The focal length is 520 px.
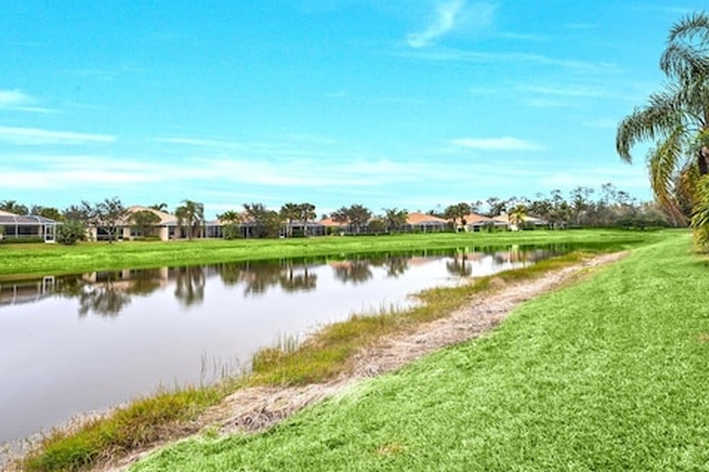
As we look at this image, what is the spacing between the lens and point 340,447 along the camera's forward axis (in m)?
5.47

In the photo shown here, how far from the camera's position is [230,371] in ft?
38.1

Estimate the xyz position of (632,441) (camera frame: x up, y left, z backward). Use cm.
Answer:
(-174, -236, -453)

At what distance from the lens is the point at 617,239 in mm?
62546

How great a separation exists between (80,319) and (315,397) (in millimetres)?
14270

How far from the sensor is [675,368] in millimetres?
6033

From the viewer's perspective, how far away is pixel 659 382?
5687mm

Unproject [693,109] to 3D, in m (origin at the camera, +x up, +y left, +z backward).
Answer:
(4.16, -11.07, -16.86)

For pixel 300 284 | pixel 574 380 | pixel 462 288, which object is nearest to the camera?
pixel 574 380

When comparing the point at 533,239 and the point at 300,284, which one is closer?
the point at 300,284

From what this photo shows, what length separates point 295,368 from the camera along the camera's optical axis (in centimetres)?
1035

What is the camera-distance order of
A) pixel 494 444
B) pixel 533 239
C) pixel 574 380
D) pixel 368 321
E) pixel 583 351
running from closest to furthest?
pixel 494 444 → pixel 574 380 → pixel 583 351 → pixel 368 321 → pixel 533 239

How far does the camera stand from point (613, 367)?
21.0 ft

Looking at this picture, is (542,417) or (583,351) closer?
(542,417)

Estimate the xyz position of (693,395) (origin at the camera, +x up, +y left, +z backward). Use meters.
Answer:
(-1.57, -3.35, -5.26)

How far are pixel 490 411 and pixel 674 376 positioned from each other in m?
2.10

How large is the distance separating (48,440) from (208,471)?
3796 millimetres

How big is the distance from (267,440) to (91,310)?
17378 mm

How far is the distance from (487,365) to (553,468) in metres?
3.41

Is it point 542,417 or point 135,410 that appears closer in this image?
point 542,417

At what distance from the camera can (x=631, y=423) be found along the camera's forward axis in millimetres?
4841

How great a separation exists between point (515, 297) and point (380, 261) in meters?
26.9

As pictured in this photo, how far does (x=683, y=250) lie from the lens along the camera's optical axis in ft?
76.6
